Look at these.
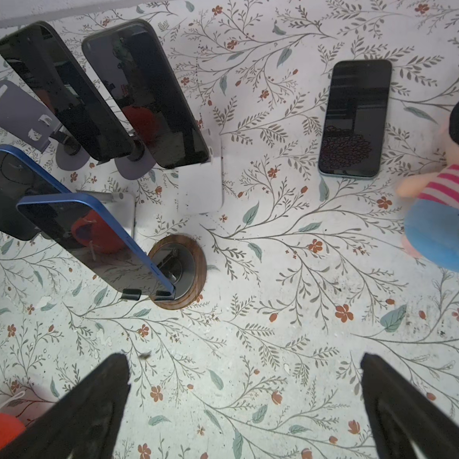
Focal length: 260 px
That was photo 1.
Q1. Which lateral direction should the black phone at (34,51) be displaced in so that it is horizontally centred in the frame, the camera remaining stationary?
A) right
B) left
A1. A)

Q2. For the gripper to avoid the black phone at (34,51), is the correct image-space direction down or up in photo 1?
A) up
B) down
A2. B)

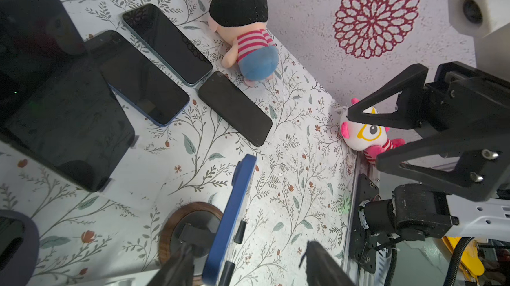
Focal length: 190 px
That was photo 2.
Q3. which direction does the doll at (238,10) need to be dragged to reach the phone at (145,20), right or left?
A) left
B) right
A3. A)

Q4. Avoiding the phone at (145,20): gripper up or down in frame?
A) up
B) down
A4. B)

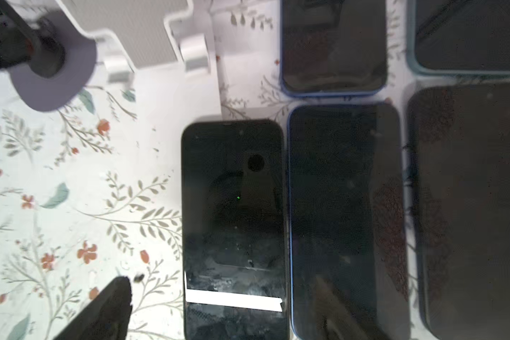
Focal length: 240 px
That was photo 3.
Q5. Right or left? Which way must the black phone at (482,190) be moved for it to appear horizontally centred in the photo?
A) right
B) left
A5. B)

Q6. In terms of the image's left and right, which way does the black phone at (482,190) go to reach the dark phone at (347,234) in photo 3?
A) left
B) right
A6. A)

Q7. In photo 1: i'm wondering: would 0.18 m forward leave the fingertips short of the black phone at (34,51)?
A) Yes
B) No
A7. A)

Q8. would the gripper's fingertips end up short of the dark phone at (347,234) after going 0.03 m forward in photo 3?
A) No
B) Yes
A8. B)

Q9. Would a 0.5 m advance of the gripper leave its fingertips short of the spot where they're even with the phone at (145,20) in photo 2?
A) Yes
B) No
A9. B)

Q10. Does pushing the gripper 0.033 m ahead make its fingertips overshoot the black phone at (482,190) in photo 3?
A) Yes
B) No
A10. B)

